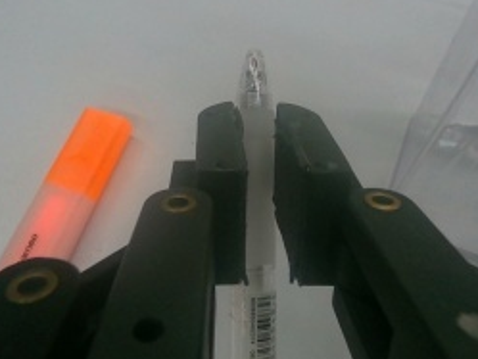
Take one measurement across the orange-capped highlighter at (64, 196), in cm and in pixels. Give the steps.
True size ≈ 2.4 cm
Opposite edges: (42, 185), (91, 211)
Apparent size = √((91 − 42)² + (211 − 185)²) = 55 px
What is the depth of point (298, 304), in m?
0.158
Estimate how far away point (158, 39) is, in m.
0.229
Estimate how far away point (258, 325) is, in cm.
10.2
